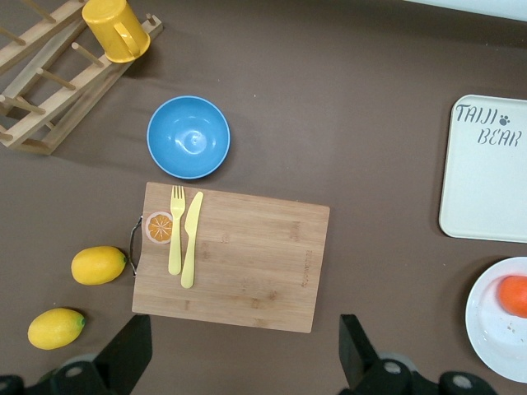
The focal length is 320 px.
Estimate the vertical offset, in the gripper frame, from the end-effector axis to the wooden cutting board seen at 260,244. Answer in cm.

It's 5 cm down.

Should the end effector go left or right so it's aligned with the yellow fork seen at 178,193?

The yellow fork seen at 178,193? left.

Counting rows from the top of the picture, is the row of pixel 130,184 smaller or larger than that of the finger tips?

The row number is smaller for pixel 130,184.

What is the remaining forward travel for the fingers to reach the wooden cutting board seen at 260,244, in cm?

Close to 41 cm.

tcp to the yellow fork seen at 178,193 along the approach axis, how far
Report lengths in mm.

Still 401 mm.

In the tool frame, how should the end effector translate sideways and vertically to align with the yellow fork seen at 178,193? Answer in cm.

It's 14 cm left and 4 cm up.

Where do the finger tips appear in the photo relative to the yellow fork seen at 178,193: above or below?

The finger tips appear below the yellow fork seen at 178,193 in the photo.

